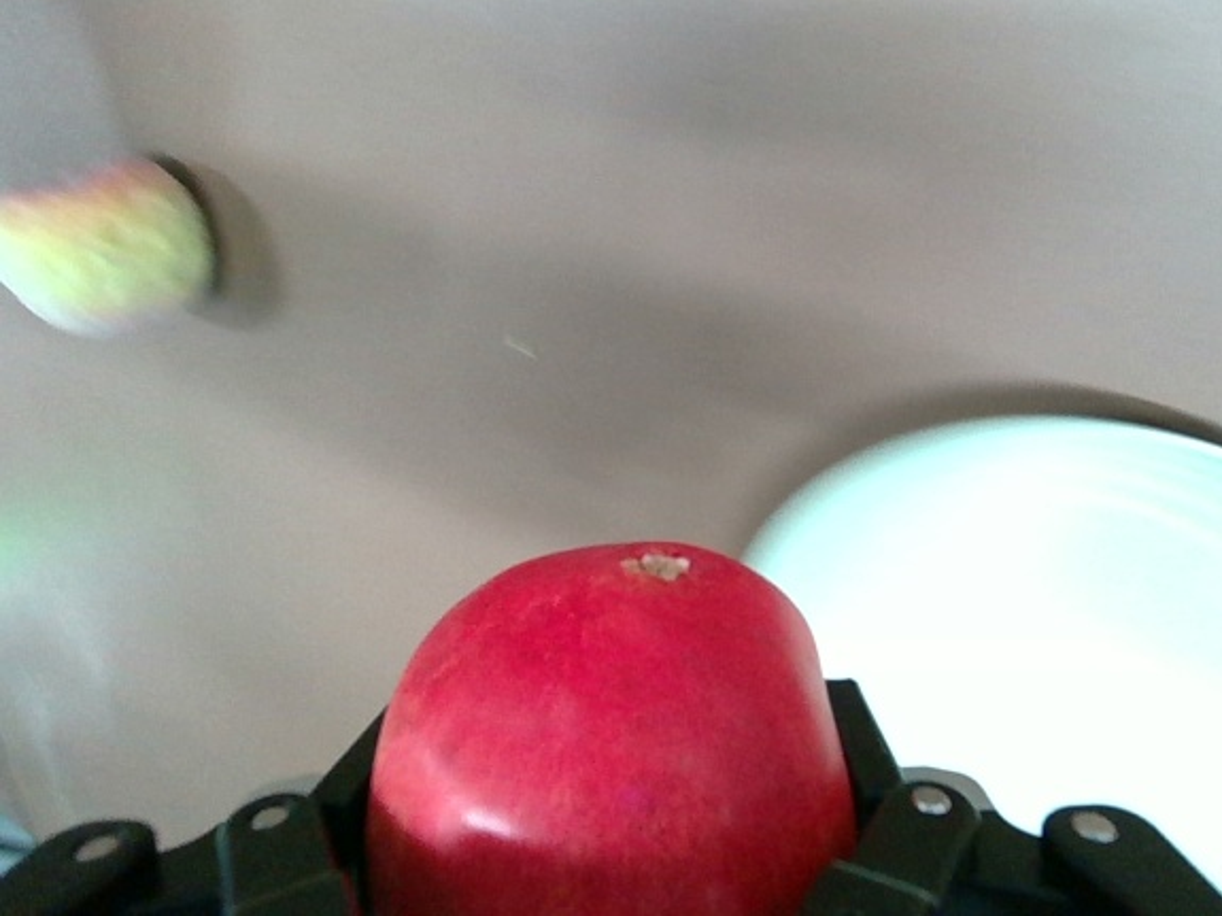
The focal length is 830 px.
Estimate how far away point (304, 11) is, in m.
0.306
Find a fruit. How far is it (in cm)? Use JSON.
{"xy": [611, 744], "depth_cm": 9.9}
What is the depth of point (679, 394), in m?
0.310
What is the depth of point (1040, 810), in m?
0.315
